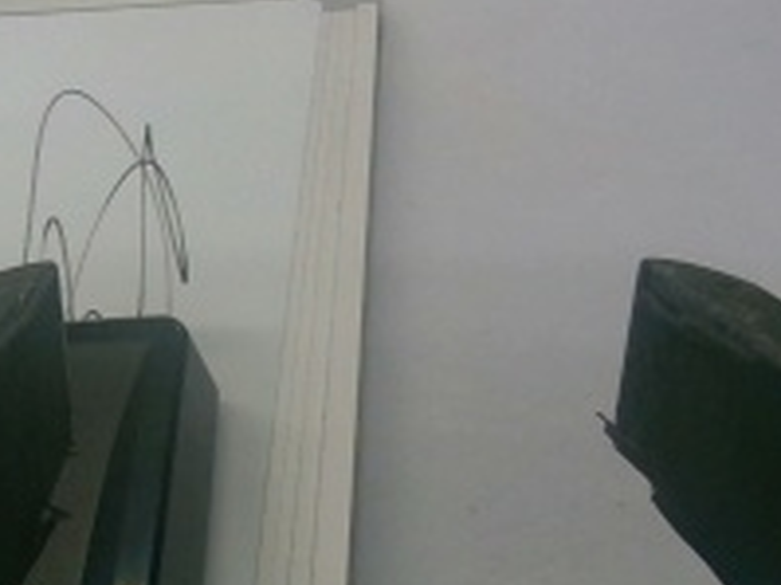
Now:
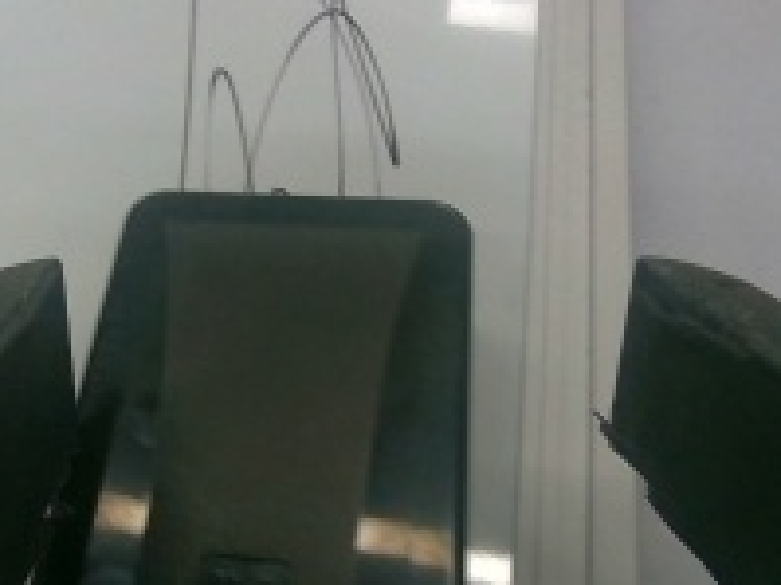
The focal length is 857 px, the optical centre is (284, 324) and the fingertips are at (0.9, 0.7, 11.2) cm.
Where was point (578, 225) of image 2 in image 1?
[323, 313]
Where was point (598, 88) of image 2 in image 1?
[346, 203]
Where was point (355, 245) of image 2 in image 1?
[103, 357]
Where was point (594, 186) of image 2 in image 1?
[334, 282]
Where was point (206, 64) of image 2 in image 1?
[42, 214]
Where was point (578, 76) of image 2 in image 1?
[332, 195]
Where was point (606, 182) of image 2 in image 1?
[343, 278]
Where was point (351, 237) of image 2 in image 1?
[102, 351]
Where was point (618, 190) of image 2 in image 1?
[355, 282]
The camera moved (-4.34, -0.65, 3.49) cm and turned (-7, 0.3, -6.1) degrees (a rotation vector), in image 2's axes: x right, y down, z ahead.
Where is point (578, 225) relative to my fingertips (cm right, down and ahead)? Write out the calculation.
Same point in image 1: (323, 313)
Lens distortion: small
Without the rotation = (323, 313) rotated by (7, -0.3, 6.1) degrees = (325, 212)
Disparity in x = 325 - 578 = -253 px
Pixels from centre = 325 - 284 = 41 px
Depth = (focal length * move right - pixels from centre * move ahead) / disparity = (857 * (-4.34) - 41 * 3.49) / (-253) = (-3719.38 - 143.09) / (-253) = -3862.47 / (-253) = 15.3 cm
Right of the camera = (x - centre x) * depth / focal length = (578 - 284) * 15.3 / 857 = 5.2 cm
Down from the camera = (y - centre y) * depth / focal length = (225 - 324) * 15.3 / 857 = -1.8 cm
Offset = (right, down, depth) - fingertips = (5.2, -1.8, 15.3) - (0.9, 0.7, 11.2) = (4.3, -2.5, 4.1) cm
Between the fingers? no
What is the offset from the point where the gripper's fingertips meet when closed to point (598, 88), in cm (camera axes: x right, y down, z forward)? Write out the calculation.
Same point in image 1: (346, 203)
Lens distortion: small
Without the rotation = (346, 203) rotated by (7, -0.3, 6.1) degrees = (361, 101)
Disparity in x = 361 - 598 = -237 px
Pixels from centre = 361 - 284 = 77 px
Depth = (focal length * move right - pixels from centre * move ahead) / disparity = (857 * (-4.34) - 77 * 3.49) / (-237) = (-3719.38 - 268.73) / (-237) = -3988.11 / (-237) = 16.8 cm
Right of the camera = (x - centre x) * depth / focal length = (598 - 284) * 16.8 / 857 = 6.2 cm
Down from the camera = (y - centre y) * depth / focal length = (88 - 324) * 16.8 / 857 = -4.6 cm
Offset = (right, down, depth) - fingertips = (6.2, -4.6, 16.8) - (0.9, 0.7, 11.2) = (5.3, -5.3, 5.6) cm
Between the fingers? no
